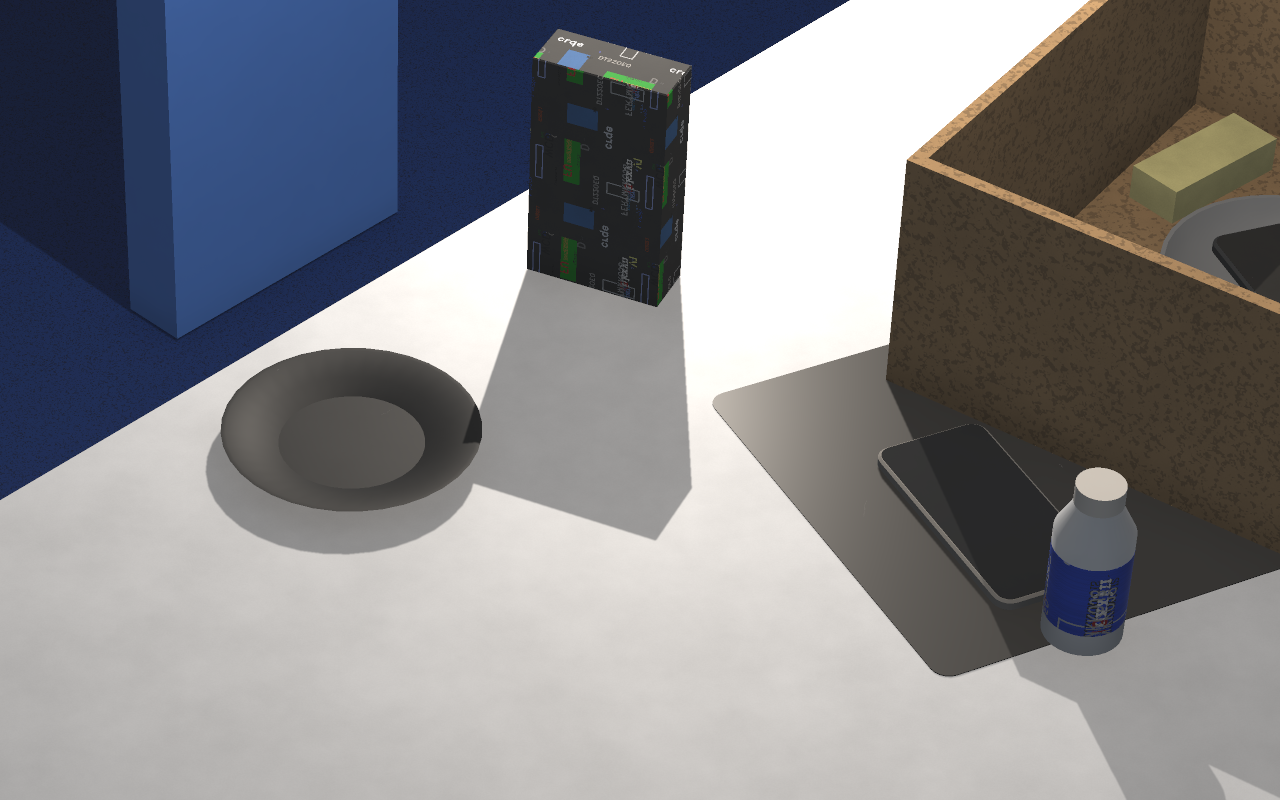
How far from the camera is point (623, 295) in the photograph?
107.32 inches

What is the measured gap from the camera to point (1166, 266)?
2488mm

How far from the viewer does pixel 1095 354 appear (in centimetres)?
255.5

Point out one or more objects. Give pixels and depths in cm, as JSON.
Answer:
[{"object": "phone", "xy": [978, 509], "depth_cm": 256.0}, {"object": "plate", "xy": [351, 429], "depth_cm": 260.5}]

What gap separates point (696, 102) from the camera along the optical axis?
9.534 feet

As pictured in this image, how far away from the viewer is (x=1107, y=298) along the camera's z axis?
8.291ft

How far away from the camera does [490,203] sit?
13.483 feet

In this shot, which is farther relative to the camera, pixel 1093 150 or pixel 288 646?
pixel 1093 150

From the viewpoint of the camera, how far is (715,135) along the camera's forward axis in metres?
2.876

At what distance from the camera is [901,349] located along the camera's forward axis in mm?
2648

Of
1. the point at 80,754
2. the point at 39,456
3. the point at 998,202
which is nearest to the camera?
the point at 80,754

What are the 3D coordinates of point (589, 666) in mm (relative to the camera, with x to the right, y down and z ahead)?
(-29, 155, 2448)

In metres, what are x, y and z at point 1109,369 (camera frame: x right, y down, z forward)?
(0.284, -0.018, 2.555)

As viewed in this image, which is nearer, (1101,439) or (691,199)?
(1101,439)

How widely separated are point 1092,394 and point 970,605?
0.165 m

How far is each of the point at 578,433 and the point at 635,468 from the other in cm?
4.8

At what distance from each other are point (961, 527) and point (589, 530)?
224mm

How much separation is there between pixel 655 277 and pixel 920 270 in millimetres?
192
